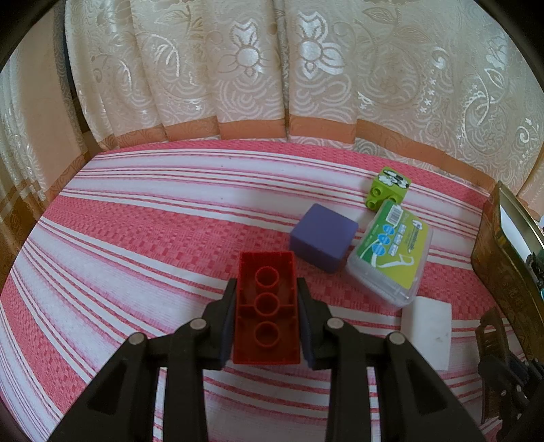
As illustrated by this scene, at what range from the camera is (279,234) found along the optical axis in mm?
163

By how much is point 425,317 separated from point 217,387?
0.13 meters

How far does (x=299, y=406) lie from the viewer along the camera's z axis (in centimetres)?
8.4

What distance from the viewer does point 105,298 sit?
124 millimetres

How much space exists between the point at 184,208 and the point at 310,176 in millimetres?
132

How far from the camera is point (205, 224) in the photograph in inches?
6.77

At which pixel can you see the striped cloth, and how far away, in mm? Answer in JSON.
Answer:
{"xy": [136, 238], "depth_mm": 163}

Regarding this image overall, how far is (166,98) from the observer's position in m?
0.23

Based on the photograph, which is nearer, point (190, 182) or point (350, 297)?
point (350, 297)

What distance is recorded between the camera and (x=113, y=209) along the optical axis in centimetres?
19.1

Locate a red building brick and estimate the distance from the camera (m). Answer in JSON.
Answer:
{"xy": [266, 306], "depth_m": 0.102}

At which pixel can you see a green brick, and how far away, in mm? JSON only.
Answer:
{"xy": [389, 189], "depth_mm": 153}

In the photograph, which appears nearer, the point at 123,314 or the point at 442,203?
the point at 123,314

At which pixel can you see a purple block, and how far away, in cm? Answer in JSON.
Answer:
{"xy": [323, 236], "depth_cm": 13.7}

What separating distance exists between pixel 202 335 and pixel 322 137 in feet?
0.86

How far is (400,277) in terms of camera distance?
0.349 ft

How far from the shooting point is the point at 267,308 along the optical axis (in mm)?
102

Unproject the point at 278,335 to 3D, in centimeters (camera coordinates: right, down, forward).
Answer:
(0.6, 4.8, 8.8)

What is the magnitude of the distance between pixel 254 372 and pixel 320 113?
0.27m

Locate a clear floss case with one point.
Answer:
[391, 252]

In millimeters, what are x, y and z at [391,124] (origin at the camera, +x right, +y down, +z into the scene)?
(173, -148, 219)
